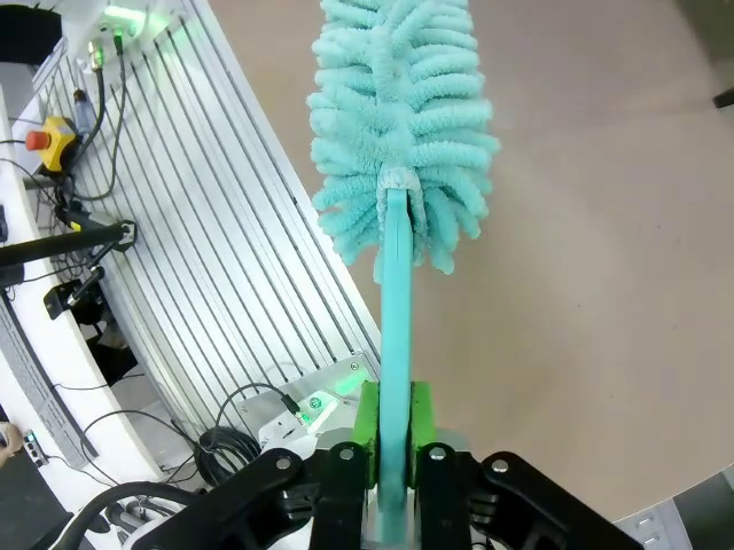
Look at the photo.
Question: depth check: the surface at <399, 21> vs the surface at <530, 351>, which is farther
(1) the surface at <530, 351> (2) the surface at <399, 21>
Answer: (1) the surface at <530, 351>

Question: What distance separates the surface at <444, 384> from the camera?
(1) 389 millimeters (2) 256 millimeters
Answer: (1) 389 millimeters

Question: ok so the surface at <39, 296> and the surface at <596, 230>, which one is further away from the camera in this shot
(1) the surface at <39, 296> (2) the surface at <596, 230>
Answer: (1) the surface at <39, 296>

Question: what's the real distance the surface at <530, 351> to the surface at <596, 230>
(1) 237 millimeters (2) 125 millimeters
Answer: (2) 125 millimeters

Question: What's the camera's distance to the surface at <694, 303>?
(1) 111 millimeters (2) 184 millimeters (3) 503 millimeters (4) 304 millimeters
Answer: (4) 304 millimeters

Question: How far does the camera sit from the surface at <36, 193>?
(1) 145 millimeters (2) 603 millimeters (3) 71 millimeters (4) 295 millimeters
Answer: (2) 603 millimeters

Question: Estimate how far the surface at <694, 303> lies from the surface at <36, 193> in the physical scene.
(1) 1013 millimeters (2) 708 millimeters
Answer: (1) 1013 millimeters

